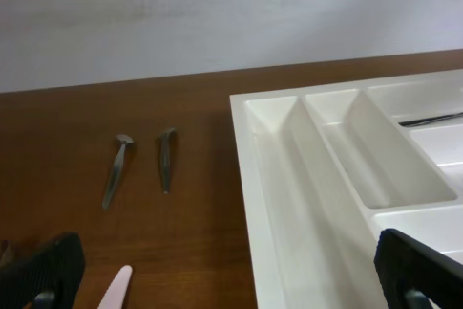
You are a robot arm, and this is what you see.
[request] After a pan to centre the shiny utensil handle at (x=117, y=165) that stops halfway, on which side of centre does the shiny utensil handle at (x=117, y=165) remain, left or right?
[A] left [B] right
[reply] A
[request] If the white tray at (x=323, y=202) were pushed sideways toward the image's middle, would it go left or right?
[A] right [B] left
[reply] B
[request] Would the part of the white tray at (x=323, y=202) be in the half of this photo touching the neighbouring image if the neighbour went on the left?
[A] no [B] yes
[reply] A
